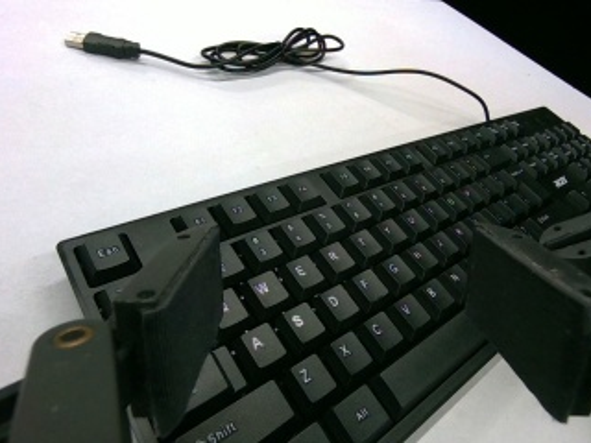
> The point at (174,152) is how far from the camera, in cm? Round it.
23
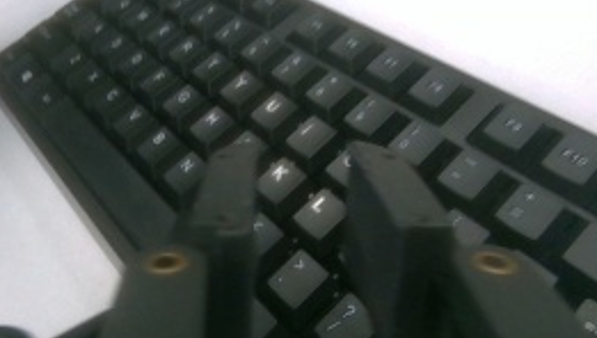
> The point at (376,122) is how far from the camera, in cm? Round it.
17
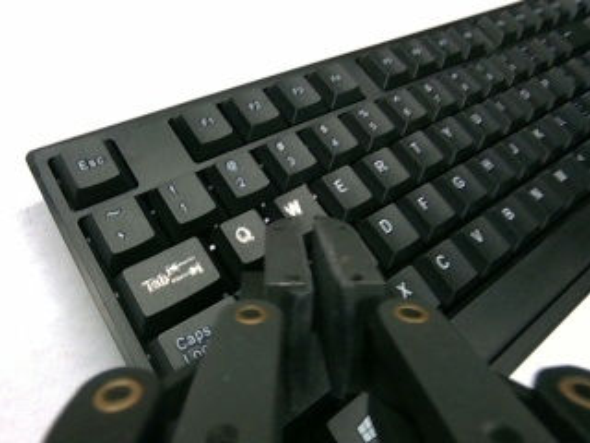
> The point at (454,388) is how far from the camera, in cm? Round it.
5
